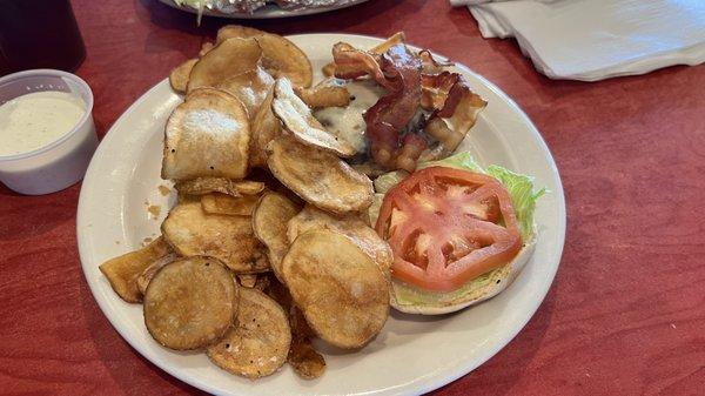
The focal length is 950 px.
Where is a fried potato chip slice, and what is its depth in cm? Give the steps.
Position in the image: (336, 288)
Edge pixels: (300, 235), (371, 339)
Size in the image = sqrt((371 - 300)^2 + (339 - 235)^2) = 126 px
True size: about 6.3 cm
Depth = focal length * true size / size in the image = 950 * 6.3 / 126 = 47.5 cm
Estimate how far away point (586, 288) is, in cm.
54.6
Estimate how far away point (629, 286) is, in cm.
54.9
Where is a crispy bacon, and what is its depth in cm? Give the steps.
Position in the image: (407, 100)
Edge pixels: (338, 42), (460, 142)
Size in the image = sqrt((460 - 338)^2 + (142 - 42)^2) = 158 px
True size: about 9.3 cm
Depth = focal length * true size / size in the image = 950 * 9.3 / 158 = 55.9 cm
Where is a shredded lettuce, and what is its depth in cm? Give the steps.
Position in the image: (494, 170)
Edge pixels: (377, 178), (537, 199)
Size in the image = sqrt((537 - 377)^2 + (199 - 178)^2) = 161 px
True size: about 9.2 cm
Depth = focal length * true size / size in the image = 950 * 9.2 / 161 = 54.3 cm
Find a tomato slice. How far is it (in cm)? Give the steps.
Position in the image: (448, 227)
Edge pixels: (377, 232), (517, 223)
Size in the image = sqrt((517 - 377)^2 + (232 - 223)^2) = 140 px
True size: about 7.6 cm
Depth = focal length * true size / size in the image = 950 * 7.6 / 140 = 51.6 cm
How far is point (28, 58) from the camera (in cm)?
65.1
